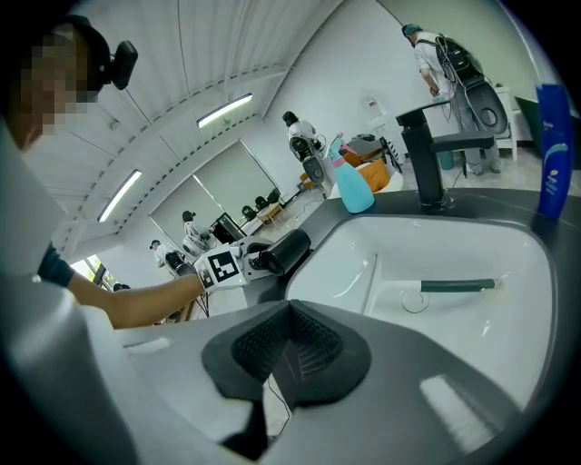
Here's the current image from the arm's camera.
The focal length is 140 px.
Q: What is the depth separation between the surface at column 358, row 306 and the surface at column 277, row 213, the farther of the two in centimetres? Round it. Don't use digits.
A: three hundred twenty-three centimetres
